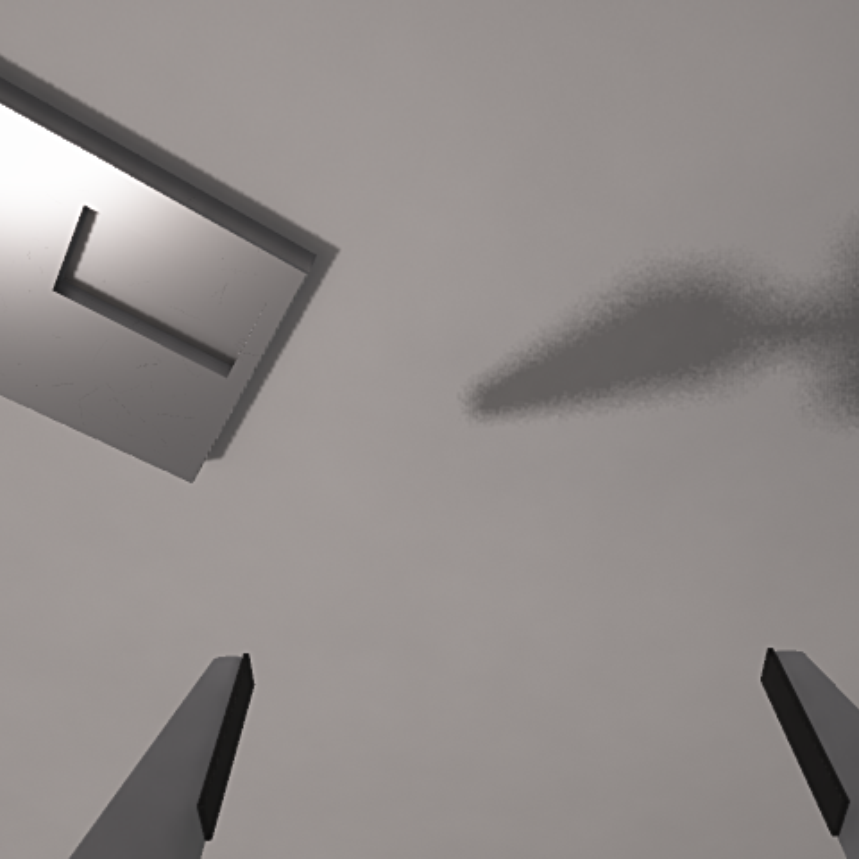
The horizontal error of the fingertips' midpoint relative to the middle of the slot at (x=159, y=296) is 9.3 centimetres.
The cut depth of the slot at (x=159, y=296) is 0.6 centimetres.
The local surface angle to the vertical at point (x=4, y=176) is 90°.
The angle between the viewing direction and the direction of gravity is 34°.
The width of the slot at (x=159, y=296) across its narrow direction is 2.5 centimetres.
